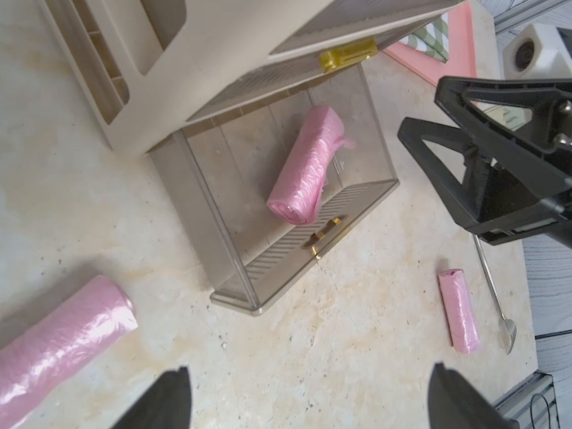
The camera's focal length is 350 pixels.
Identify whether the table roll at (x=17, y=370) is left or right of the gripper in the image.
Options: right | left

left

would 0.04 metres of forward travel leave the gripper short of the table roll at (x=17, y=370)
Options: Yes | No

Yes

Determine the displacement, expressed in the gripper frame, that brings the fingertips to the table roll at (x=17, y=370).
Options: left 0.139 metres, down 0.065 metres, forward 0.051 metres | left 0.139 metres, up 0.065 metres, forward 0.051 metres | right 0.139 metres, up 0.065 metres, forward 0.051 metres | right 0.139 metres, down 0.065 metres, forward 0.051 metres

left 0.139 metres, down 0.065 metres, forward 0.051 metres

